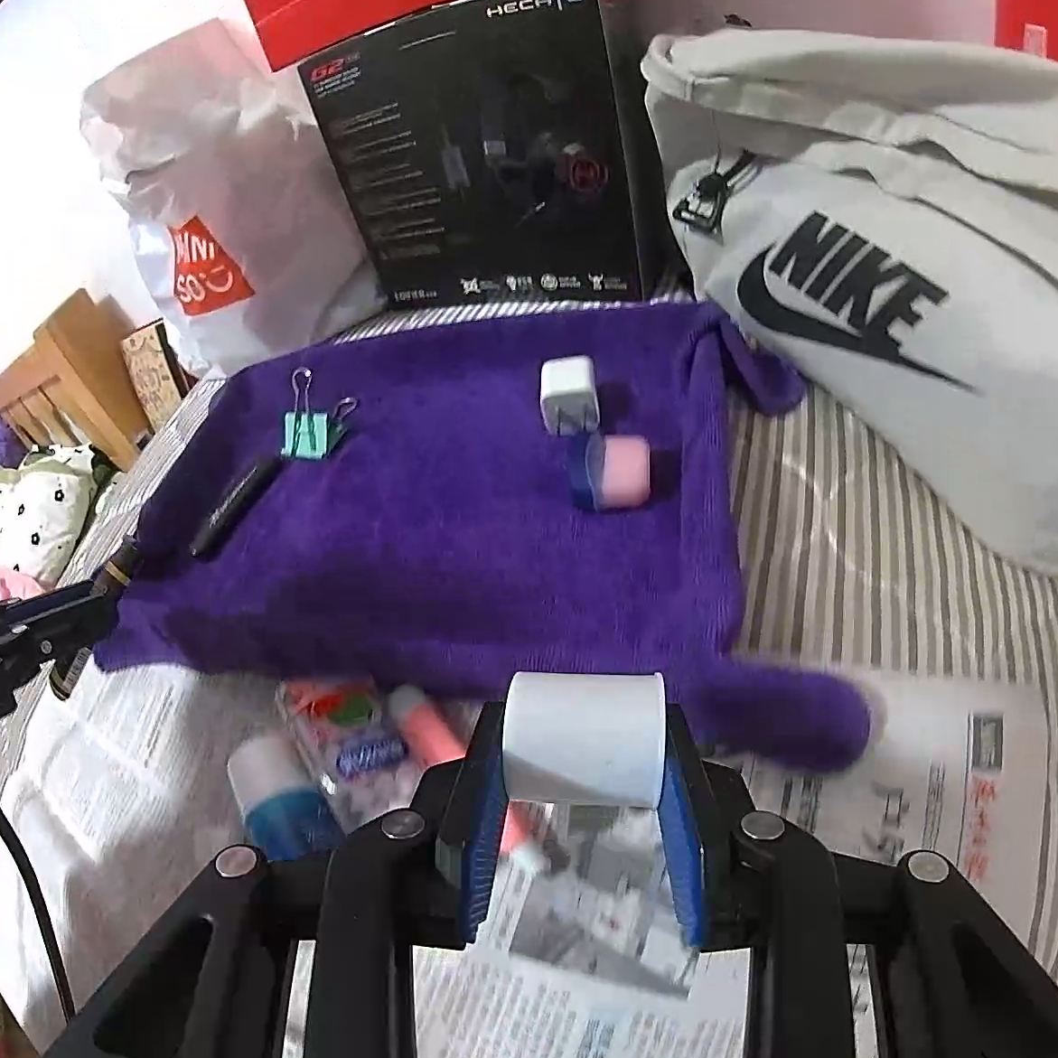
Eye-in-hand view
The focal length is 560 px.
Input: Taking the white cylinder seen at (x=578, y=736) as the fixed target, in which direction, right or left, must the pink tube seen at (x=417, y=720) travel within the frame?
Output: right
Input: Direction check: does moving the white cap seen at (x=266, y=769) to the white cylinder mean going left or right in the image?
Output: right
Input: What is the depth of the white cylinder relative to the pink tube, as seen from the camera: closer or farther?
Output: closer
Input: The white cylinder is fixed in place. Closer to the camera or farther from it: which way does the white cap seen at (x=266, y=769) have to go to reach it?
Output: closer
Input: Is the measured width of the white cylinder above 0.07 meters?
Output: No
